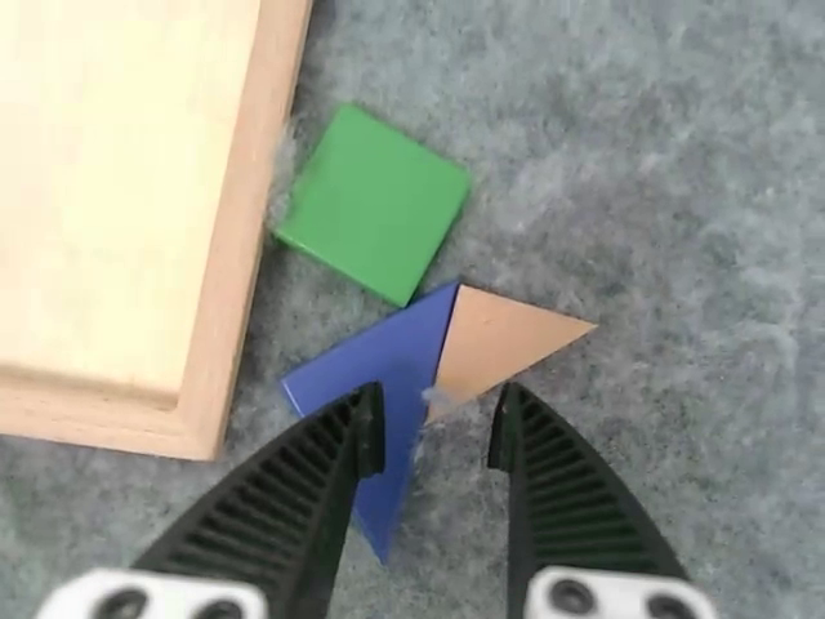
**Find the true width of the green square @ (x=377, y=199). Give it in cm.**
3.6cm

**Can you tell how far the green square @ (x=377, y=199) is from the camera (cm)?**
13.7cm

